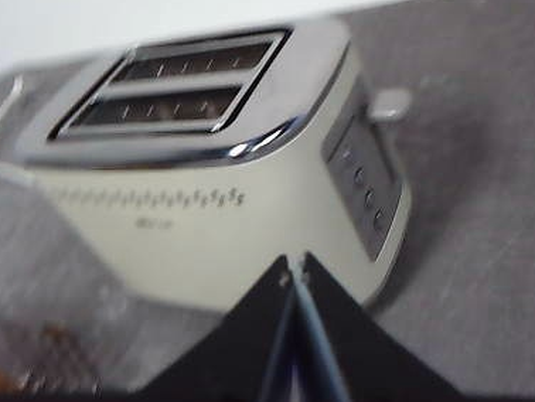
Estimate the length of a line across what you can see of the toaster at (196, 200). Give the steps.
Real size ≈ 20.6 cm
Edges: (189, 38), (202, 306)
Size in the image = sqrt((202 - 189)^2 + (306 - 38)^2) = 268 px
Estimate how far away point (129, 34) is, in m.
1.012
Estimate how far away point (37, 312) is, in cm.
59.5
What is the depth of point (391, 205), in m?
0.452
